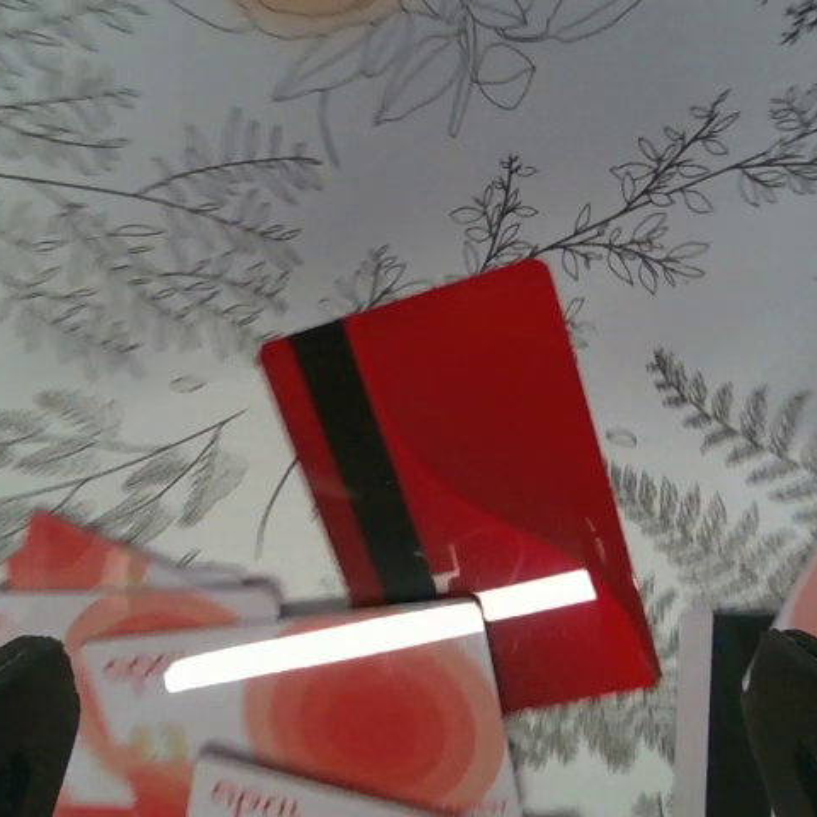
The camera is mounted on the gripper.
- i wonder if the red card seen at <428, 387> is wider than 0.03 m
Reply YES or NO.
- YES
